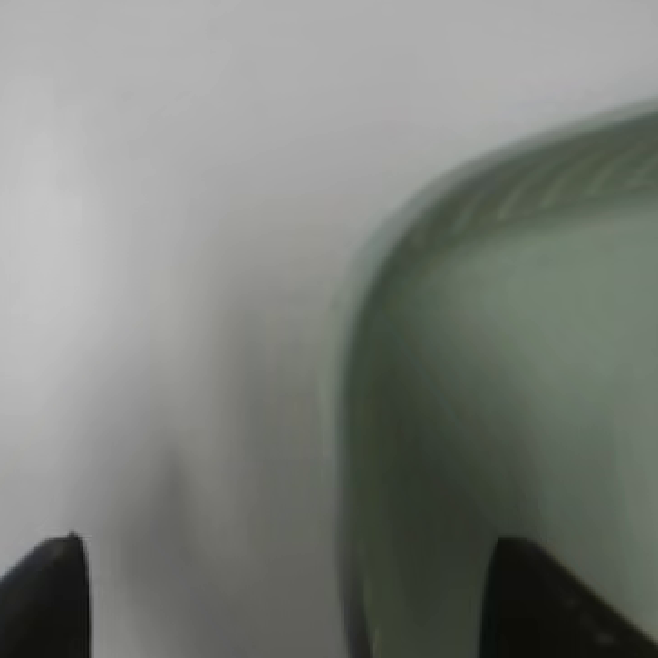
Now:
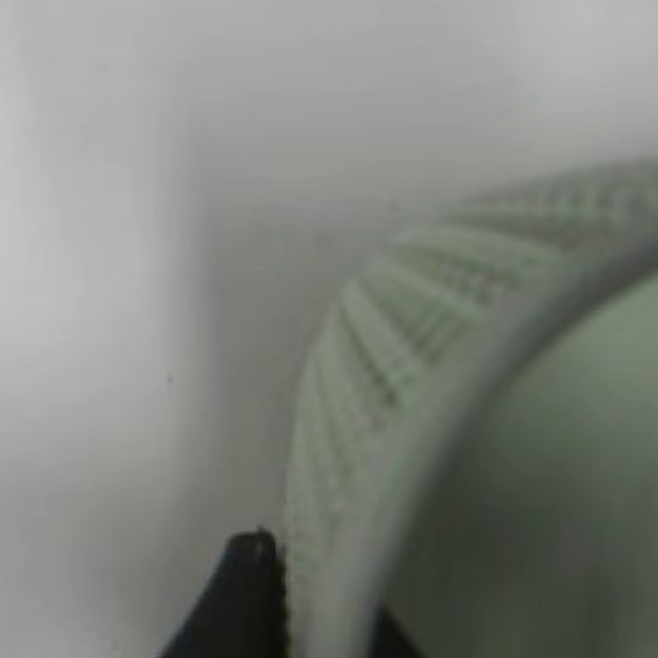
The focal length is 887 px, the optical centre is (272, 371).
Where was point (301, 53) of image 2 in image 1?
[278, 162]
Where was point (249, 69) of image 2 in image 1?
[239, 175]
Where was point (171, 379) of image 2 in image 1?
[187, 415]
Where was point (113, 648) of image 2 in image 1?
[145, 645]
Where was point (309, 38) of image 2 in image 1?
[283, 151]
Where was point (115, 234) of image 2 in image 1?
[141, 302]
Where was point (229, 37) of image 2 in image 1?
[223, 152]
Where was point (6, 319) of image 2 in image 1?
[57, 372]
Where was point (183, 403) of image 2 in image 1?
[198, 434]
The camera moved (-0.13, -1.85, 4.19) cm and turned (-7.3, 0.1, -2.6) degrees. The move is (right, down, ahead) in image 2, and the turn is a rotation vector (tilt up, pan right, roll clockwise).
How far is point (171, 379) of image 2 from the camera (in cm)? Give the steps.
In image 1: (187, 415)
Lens distortion: small
With the camera's turn undone = (187, 415) rotated by (7.3, -0.1, 2.6) degrees = (186, 298)
Shift in y = 298 - 379 = -81 px
Pixels from centre = 298 - 371 = -73 px
Depth = (focal length * move down - pixels from centre * move ahead) / shift = (887 * (-1.85) - (-73) * 4.19) / (-81) = (-1640.95 - (-305.87)) / (-81) = -1335.08 / (-81) = 16.5 cm
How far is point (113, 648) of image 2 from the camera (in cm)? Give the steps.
In image 1: (145, 645)
Lens distortion: small
With the camera's turn undone = (145, 645) rotated by (7.3, -0.1, 2.6) degrees = (138, 520)
Shift in y = 520 - 648 = -128 px
Pixels from centre = 520 - 371 = 149 px
Depth = (focal length * move down - pixels from centre * move ahead) / shift = (887 * (-1.85) - 149 * 4.19) / (-128) = (-1640.95 - 624.31) / (-128) = -2265.26 / (-128) = 17.7 cm
